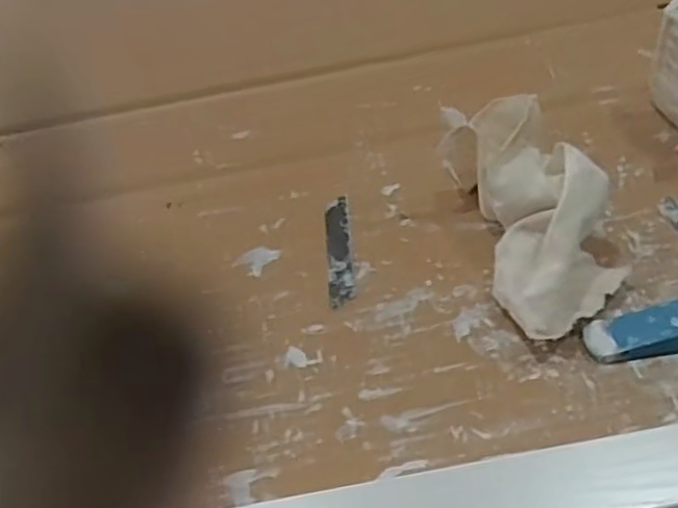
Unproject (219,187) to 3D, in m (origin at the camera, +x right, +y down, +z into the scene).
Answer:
(-0.092, -0.051, 0.518)

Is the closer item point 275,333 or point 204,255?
point 275,333

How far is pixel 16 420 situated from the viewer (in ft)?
1.320

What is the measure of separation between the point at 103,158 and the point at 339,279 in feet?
0.770

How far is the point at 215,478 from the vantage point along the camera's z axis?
0.361 m

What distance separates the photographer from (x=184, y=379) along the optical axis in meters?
0.405

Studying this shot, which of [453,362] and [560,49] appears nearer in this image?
[453,362]

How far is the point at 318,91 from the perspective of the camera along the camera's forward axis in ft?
1.941

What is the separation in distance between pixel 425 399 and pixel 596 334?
0.106m

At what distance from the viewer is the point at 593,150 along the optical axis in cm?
50.4

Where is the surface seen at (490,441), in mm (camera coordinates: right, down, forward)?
(81, 101, 363)

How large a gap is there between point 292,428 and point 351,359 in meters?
0.055

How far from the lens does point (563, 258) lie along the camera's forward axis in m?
0.379

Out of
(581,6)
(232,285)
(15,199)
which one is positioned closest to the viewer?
(232,285)

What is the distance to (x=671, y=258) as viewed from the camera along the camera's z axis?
16.92 inches

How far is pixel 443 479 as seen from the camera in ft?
1.155

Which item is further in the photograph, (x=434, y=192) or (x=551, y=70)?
(x=551, y=70)

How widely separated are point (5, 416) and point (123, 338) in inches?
3.17

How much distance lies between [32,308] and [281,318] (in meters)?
0.172

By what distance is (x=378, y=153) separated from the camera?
0.522m

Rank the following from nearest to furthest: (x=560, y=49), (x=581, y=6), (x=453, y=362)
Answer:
(x=453, y=362), (x=560, y=49), (x=581, y=6)

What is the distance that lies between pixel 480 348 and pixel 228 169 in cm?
24.7

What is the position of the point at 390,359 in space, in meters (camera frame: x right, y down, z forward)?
(0.030, 0.063, 0.401)
